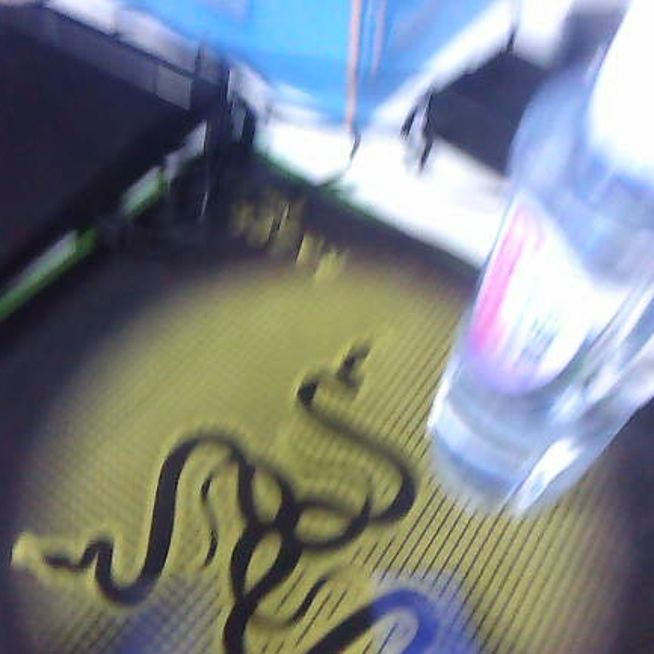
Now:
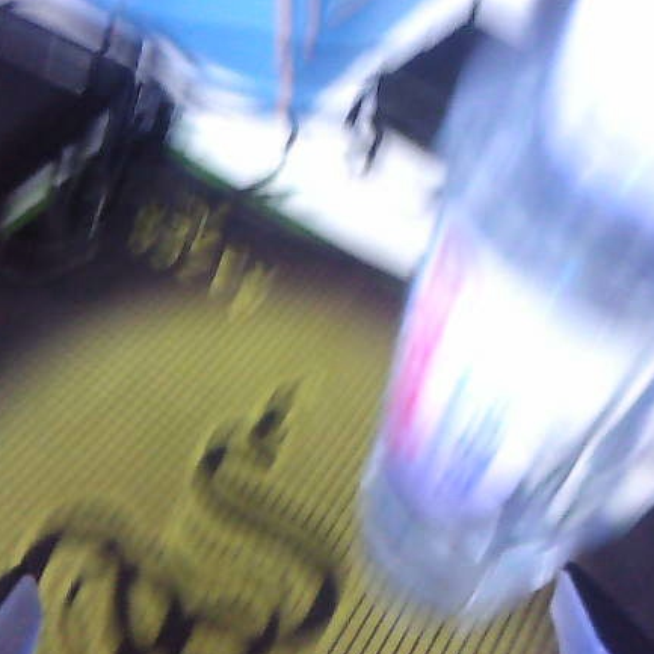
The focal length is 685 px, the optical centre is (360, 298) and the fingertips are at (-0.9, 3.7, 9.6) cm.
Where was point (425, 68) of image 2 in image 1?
[471, 89]
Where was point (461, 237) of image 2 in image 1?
[528, 210]
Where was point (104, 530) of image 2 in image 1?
[227, 441]
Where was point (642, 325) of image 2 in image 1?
[643, 260]
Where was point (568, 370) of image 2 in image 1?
[599, 290]
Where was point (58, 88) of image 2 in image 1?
[167, 104]
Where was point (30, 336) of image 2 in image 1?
[155, 298]
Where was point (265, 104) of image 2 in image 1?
[332, 118]
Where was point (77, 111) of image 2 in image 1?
[183, 122]
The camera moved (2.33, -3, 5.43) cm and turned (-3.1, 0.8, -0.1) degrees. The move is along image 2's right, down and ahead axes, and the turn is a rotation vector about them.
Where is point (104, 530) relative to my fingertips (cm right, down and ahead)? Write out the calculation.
Match in image 1: (227, 441)
Lens distortion: small
With the camera's turn undone = (227, 441) rotated by (3.1, -0.8, 0.1) degrees = (218, 403)
Shift in y = 403 - 530 = -127 px
Pixels from centre = 403 - 298 = 105 px
Depth = (focal length * move down - pixels from centre * move ahead) / shift = (685 * (-3) - 105 * 5.43) / (-127) = (-2055 - 570.15) / (-127) = -2625.15 / (-127) = 20.7 cm
Right of the camera = (x - centre x) * depth / focal length = (104 - 360) * 20.7 / 685 = -7.7 cm
Down from the camera = (y - centre y) * depth / focal length = (530 - 298) * 20.7 / 685 = 7.0 cm
From the fingertips = (right, down, depth) - fingertips = (-7.7, 7.0, 20.7) - (-0.9, 3.7, 9.6) = (-6.8, 3.3, 11.1) cm
Between the fingers? no
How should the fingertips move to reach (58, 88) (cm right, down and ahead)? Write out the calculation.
Match in image 1: (167, 104)
Lens distortion: small
With the camera's turn undone = (167, 104) rotated by (3.1, -0.8, 0.1) degrees = (154, 62)
Shift in x = 154 - 58 = 96 px
Pixels from centre = 154 - 360 = -206 px
Depth = (focal length * move right - pixels from centre * move ahead) / shift = (685 * 2.33 - (-206) * 5.43) / 96 = (1596.05 - (-1118.58)) / 96 = 2714.63 / 96 = 28.3 cm
Right of the camera = (x - centre x) * depth / focal length = (58 - 360) * 28.3 / 685 = -12.5 cm
Down from the camera = (y - centre y) * depth / focal length = (88 - 298) * 28.3 / 685 = -8.7 cm
From the fingertips = (right, down, depth) - fingertips = (-12.5, -8.7, 28.3) - (-0.9, 3.7, 9.6) = (-11.6, -12.4, 18.7) cm
Between the fingers? no
